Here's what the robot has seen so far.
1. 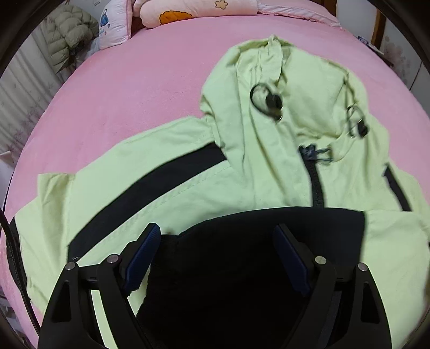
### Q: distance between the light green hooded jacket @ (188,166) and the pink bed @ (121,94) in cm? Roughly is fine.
24 cm

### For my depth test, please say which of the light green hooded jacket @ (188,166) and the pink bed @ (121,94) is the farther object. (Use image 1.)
The pink bed

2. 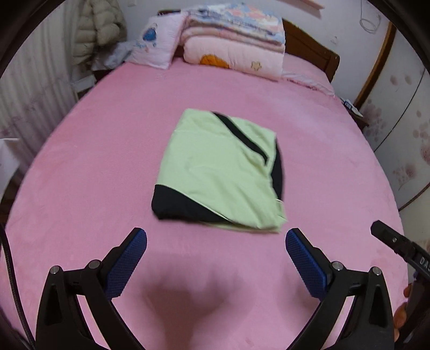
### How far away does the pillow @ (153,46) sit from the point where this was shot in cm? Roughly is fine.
65 cm

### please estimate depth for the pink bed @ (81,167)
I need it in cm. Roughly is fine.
33 cm

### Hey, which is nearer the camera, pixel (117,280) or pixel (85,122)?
Pixel (117,280)

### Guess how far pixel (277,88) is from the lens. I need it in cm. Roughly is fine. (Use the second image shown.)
80 cm

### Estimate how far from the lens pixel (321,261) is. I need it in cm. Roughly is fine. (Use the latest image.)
6 cm

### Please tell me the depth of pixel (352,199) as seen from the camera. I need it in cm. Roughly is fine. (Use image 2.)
42 cm

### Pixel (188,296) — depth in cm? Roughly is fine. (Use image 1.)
9 cm

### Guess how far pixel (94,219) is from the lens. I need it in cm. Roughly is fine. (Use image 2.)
28 cm

